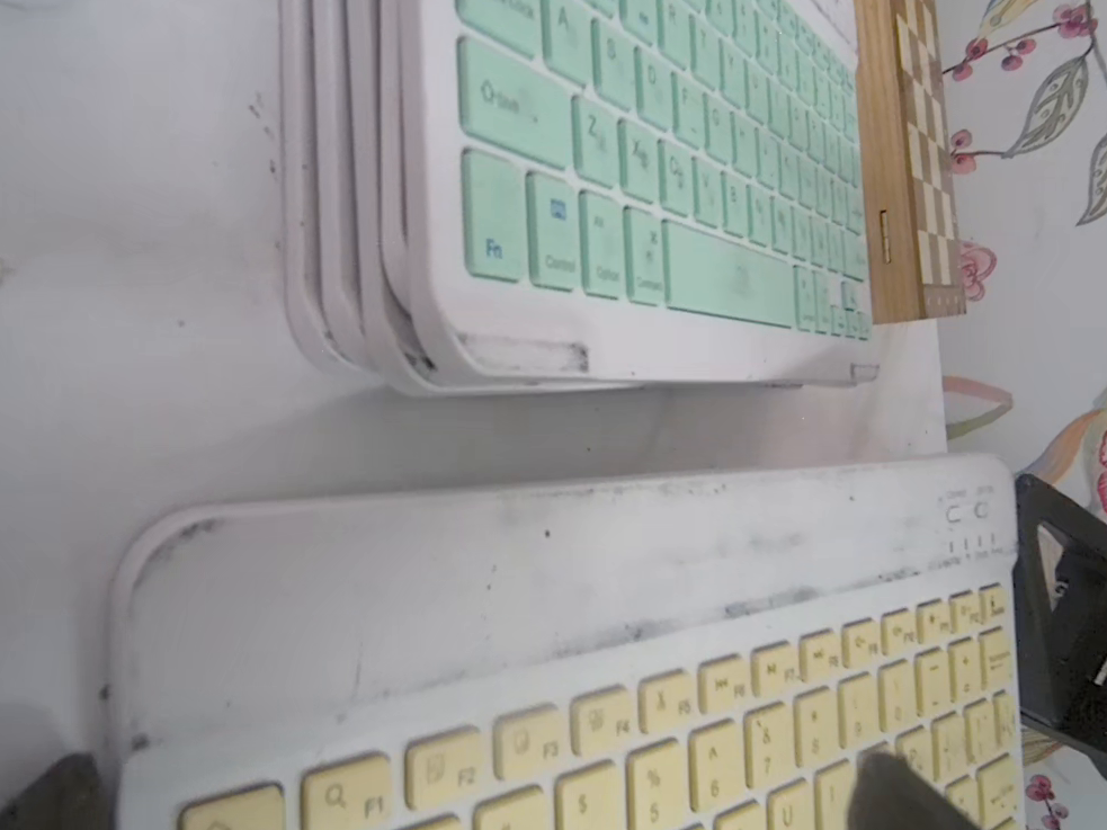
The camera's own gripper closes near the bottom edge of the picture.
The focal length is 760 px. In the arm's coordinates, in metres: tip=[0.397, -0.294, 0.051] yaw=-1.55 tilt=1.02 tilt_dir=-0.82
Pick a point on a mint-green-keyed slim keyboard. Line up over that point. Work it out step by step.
Mint-green-keyed slim keyboard: at (632, 139)
Spot straight below the gripper: (378, 765)
Offset right in the picture ~ 0.055 m
Offset up in the picture ~ 0.103 m
Picture right, in the arm's axes = (cos(yaw), sin(yaw)) = (cos(-1.55), sin(-1.55)) = (0.021, -1.000)
Picture up, in the arm's axes = (-sin(yaw), cos(yaw)) = (1.000, 0.021)
Move = offset right * picture right + offset up * picture up = 0.055 * (0.021, -1.000) + 0.103 * (1.000, 0.021) = (0.104, -0.053) m
Goal = tip + move = (0.397, -0.294) + (0.104, -0.053) = (0.501, -0.347) m
Length of the move = sqrt(0.104**2 + (-0.053)**2) = 0.117 m
Lined up before the move (within 0.02 m)? 0.117 >= 0.02, so no
